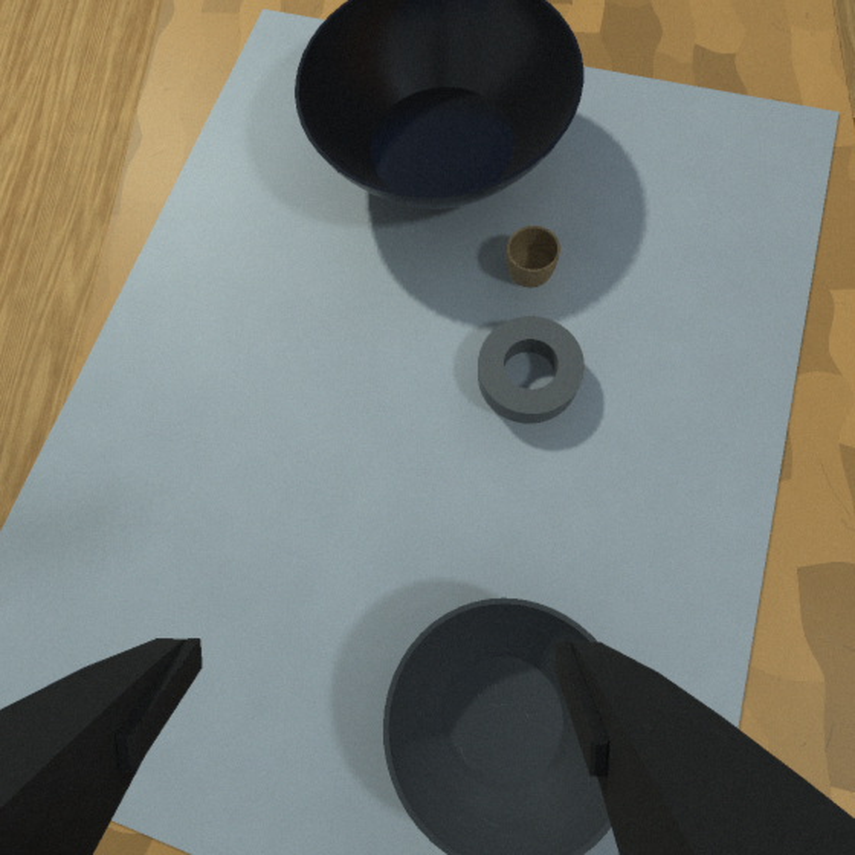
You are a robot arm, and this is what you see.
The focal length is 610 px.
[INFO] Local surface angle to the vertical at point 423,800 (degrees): 34
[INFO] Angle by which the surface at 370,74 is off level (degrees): 54
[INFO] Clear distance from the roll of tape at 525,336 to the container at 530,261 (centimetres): 2.8
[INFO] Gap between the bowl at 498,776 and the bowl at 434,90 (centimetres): 22.1
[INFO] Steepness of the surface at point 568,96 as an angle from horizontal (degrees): 65
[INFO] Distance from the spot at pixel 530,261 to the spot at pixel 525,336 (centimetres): 6.4
